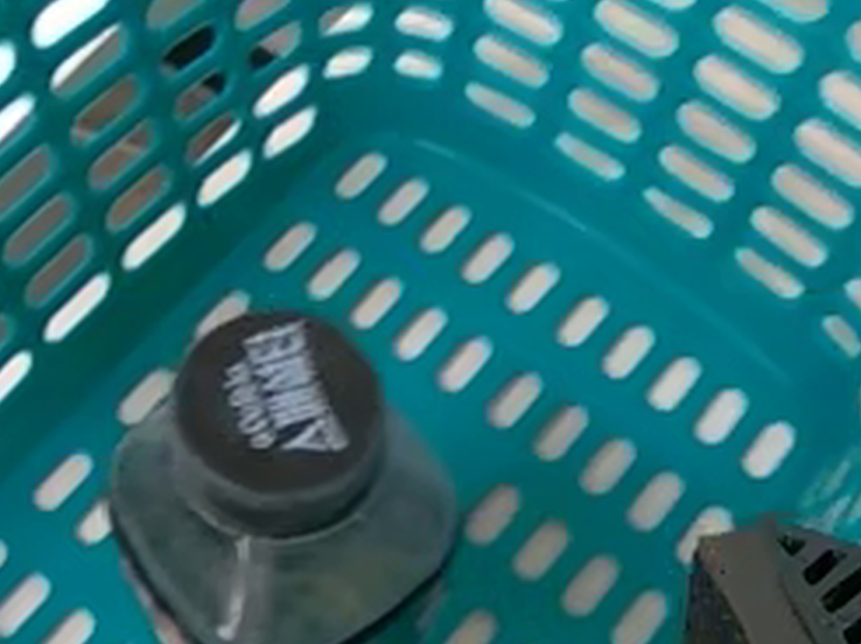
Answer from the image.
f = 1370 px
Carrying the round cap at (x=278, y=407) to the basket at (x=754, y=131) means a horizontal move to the right in the frame.
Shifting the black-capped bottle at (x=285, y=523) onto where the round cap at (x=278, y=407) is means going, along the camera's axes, 0.1 inches left, 0.8 inches up and 0.0 inches forward.
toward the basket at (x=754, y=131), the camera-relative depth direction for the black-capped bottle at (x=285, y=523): farther
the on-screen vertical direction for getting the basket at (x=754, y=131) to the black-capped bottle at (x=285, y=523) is down
